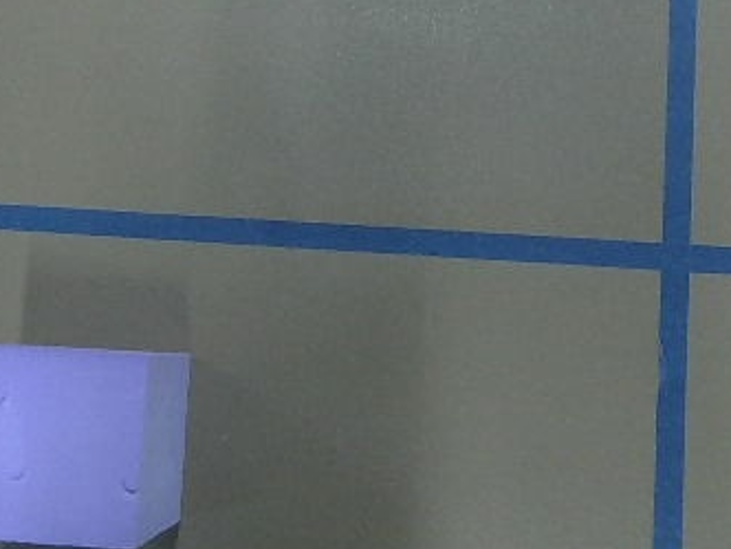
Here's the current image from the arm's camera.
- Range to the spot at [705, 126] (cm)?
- 37.4 cm
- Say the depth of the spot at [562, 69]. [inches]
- 14.9 in
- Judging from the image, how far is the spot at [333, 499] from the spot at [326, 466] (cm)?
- 1.2 cm
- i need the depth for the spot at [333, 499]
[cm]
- 37.2 cm
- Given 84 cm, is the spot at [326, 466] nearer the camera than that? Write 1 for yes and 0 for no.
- 1
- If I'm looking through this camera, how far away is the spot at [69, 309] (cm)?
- 38.3 cm
